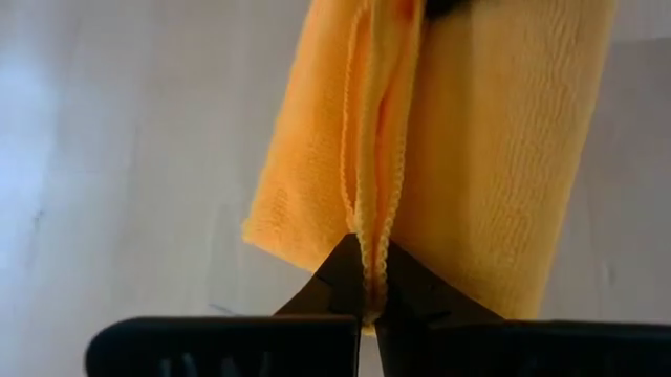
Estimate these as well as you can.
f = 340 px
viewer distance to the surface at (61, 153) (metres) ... 0.169
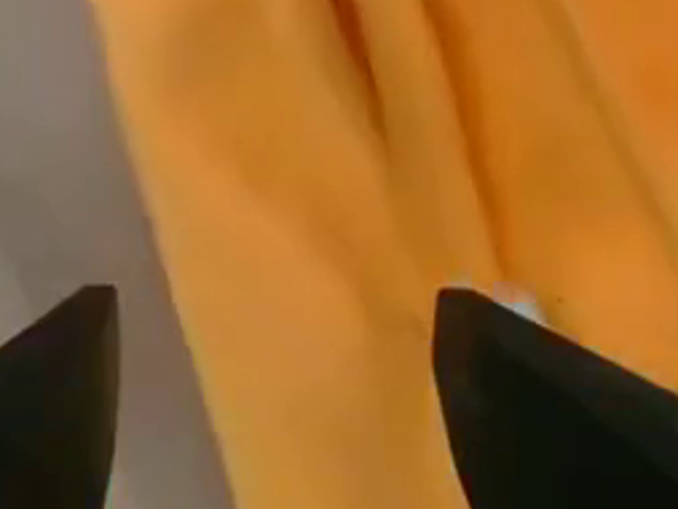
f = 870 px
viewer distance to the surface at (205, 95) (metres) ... 0.150
